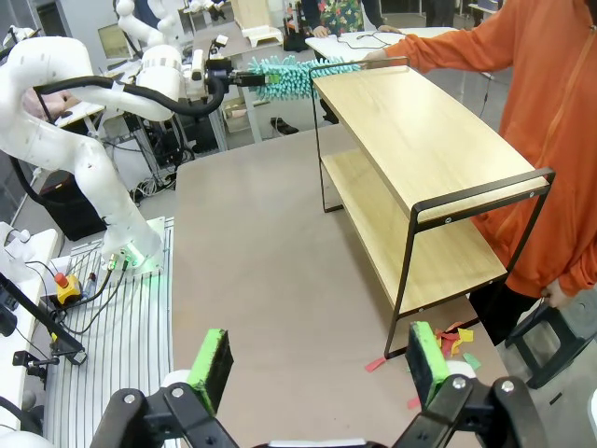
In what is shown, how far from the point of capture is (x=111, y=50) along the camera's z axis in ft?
7.30

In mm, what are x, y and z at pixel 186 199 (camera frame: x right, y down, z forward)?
(-328, -94, 942)

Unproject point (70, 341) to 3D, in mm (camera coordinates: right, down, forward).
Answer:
(-534, 257, 630)

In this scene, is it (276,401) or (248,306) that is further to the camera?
(248,306)

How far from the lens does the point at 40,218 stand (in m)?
2.56

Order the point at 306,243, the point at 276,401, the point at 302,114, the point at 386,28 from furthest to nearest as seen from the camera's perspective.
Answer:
the point at 302,114, the point at 386,28, the point at 306,243, the point at 276,401

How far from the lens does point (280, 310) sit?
65.6cm

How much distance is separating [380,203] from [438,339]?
0.27 metres

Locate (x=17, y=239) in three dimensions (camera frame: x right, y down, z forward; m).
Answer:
(-1.044, 0.030, 0.935)

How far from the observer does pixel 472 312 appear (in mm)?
584

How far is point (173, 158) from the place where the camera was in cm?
236.6

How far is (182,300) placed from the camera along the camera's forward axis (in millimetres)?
702

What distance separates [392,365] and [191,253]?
52.5cm

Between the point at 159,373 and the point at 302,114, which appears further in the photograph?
the point at 302,114

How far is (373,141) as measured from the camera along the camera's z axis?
0.41m

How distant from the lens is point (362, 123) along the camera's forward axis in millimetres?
444

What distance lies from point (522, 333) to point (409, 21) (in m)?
5.48

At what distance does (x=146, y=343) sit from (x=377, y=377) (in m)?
0.59

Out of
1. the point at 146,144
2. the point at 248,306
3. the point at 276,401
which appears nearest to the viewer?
the point at 276,401

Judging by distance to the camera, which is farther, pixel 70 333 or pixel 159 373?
pixel 70 333

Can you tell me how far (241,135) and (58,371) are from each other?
2371 millimetres

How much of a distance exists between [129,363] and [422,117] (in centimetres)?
85.6

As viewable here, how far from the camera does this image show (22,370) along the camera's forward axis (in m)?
0.63
